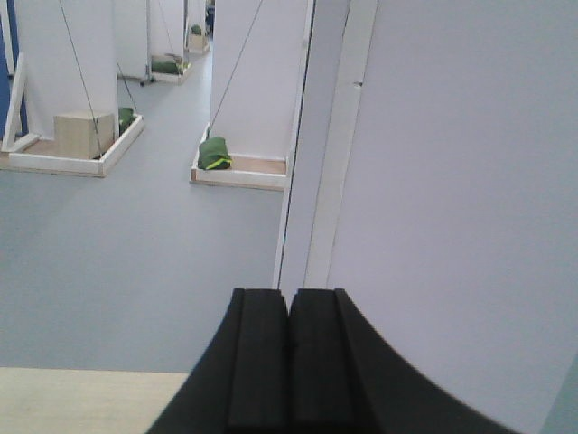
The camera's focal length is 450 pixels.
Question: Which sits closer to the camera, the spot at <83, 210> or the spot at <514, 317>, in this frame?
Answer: the spot at <514, 317>

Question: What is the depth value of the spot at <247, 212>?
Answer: 2.58 metres

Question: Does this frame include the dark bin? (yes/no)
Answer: no

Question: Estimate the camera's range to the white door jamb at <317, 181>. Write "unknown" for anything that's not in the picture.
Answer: 0.49 metres

